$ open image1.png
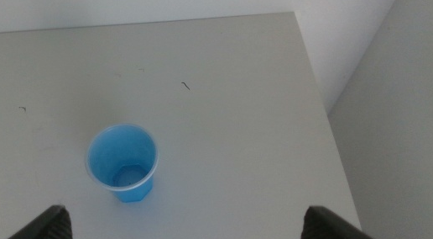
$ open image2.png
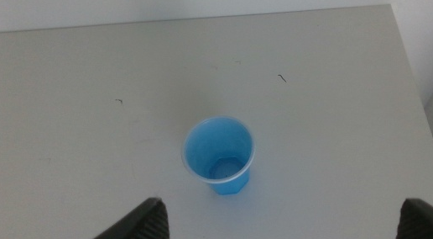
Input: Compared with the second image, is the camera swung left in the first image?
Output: No.
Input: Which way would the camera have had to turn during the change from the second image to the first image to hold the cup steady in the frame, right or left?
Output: Left.
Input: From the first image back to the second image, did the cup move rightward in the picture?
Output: Yes.
